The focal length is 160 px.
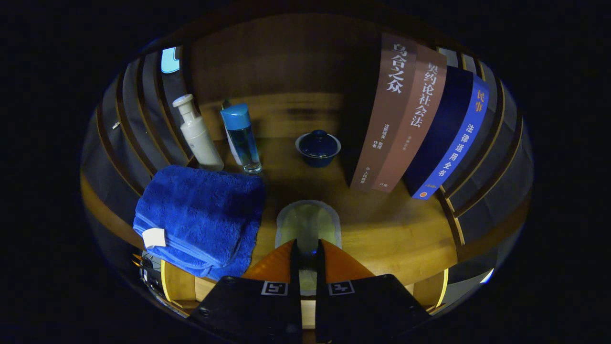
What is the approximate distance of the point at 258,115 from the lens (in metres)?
0.299

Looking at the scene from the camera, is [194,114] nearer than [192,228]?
No

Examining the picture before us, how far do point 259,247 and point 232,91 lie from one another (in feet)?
1.078

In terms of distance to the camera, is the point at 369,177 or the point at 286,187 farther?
the point at 286,187

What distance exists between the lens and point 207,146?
0.223 metres

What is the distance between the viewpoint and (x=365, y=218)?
0.212m

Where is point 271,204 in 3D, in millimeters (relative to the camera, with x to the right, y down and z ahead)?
(-57, 45, 229)

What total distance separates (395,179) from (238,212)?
222mm

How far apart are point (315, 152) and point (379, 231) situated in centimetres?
16.7

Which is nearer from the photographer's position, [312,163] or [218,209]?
[218,209]

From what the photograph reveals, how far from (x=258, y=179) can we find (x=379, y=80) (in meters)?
0.197

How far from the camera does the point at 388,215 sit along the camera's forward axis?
0.213 meters

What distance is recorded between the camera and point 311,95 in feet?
0.860

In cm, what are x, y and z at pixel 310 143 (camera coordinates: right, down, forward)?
(0.1, -6.7, 25.2)

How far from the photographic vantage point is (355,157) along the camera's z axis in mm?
304

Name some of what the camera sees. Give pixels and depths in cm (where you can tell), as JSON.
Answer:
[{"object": "white pump bottle", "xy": [196, 134], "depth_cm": 19.1}, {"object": "small dark blue lidded bowl", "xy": [318, 148], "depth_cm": 24.5}, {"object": "blue-capped clear bottle", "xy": [242, 138]}, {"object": "wooden tabletop", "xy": [396, 234], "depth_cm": 18.9}, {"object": "folded blue towel", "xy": [200, 217], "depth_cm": 13.9}]

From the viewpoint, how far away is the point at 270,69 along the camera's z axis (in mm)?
213

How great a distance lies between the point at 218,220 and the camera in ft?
0.461
